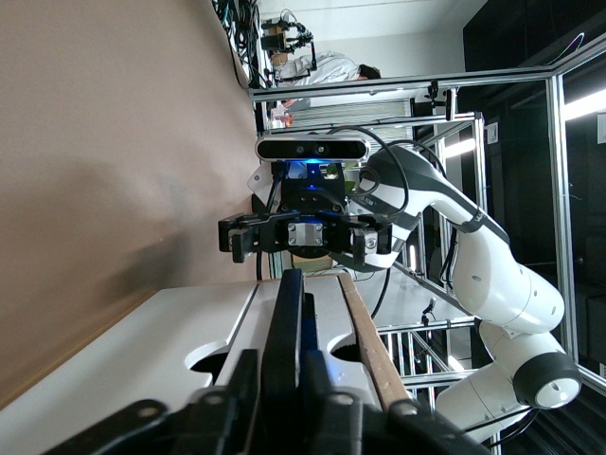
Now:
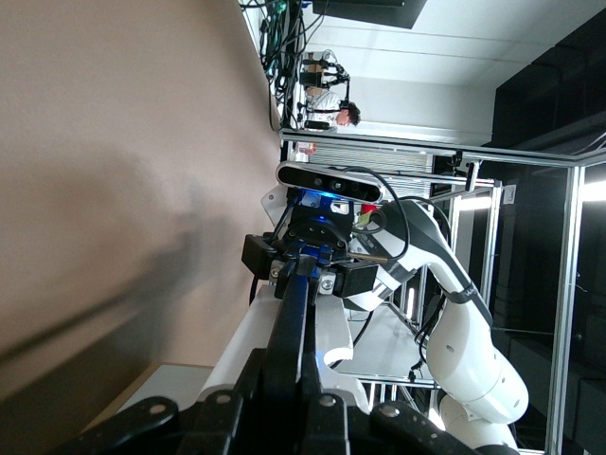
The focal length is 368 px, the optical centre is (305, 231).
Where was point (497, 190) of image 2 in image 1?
[479, 122]
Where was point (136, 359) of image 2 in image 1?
[133, 284]
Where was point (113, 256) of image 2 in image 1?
[82, 163]
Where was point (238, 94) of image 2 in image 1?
[194, 35]
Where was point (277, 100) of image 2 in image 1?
[241, 58]
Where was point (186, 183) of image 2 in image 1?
[153, 112]
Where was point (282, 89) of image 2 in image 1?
[243, 45]
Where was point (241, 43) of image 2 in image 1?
out of view
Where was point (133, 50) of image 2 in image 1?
out of view
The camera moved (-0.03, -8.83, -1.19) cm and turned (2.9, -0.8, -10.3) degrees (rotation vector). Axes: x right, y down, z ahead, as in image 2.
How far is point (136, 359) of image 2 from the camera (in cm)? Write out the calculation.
In image 1: (133, 284)
Lens distortion: small
Without the rotation = (133, 284) rotated by (-2.9, 0.8, 10.3) degrees = (130, 271)
Shift in y = 271 - 359 = -88 px
Pixels from centre = 271 - 231 = 40 px
Depth = (focal length × move down - pixels from centre × move ahead) / shift = (368 × (-8.83) - 40 × (-1.19)) / (-88) = (-3249.44 - (-47.6)) / (-88) = -3201.84 / (-88) = 36.4 cm
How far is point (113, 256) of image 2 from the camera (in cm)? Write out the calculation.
In image 1: (82, 163)
Lens distortion: small
Without the rotation = (82, 163) rotated by (-2.9, 0.8, 10.3) degrees = (105, 145)
Shift in y = 145 - 256 = -111 px
Pixels from centre = 145 - 231 = -86 px
Depth = (focal length × move down - pixels from centre × move ahead) / shift = (368 × (-8.83) - (-86) × (-1.19)) / (-111) = (-3249.44 - 102.34) / (-111) = -3351.78 / (-111) = 30.2 cm
